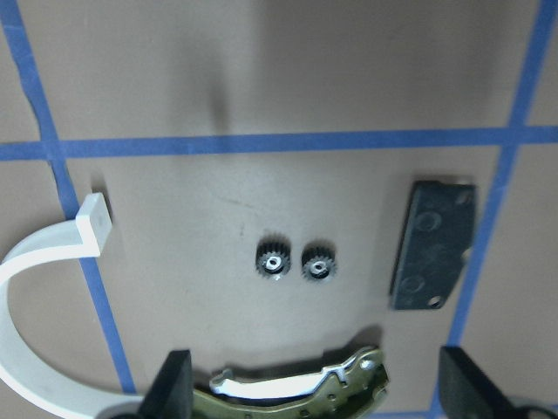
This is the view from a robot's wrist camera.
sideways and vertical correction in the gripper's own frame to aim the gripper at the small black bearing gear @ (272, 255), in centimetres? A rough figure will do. Move the gripper 2 centimetres left and 2 centimetres up.
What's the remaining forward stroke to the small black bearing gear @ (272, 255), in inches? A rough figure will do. Something like 3 inches.
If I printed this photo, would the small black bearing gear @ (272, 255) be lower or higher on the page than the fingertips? The small black bearing gear @ (272, 255) is higher in the photo.
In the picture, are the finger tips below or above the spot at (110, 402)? The finger tips appear above the spot at (110, 402) in the picture.
